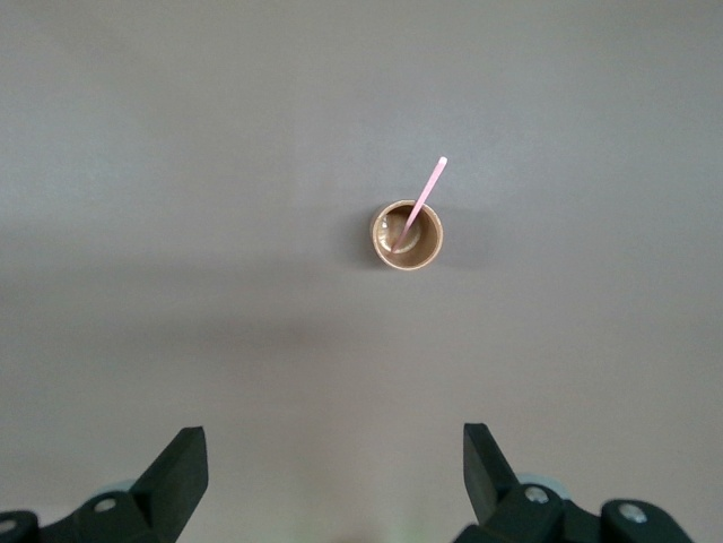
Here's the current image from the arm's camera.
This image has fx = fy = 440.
the cup from fingertips, gripper axes (centimeters):
9 right, 5 up, 43 forward
